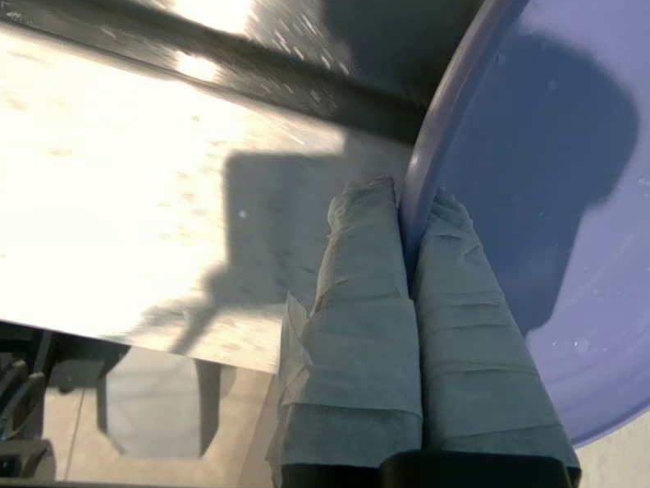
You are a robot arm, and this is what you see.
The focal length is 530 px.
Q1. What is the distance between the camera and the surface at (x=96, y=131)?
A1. 0.184 m

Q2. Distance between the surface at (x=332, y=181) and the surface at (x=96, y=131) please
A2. 0.084 m

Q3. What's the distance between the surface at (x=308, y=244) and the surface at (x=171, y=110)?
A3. 0.069 m

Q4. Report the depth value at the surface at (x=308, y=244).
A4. 0.204 m

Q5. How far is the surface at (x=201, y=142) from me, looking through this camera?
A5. 0.189 m

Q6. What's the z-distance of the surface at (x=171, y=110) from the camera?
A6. 0.185 m

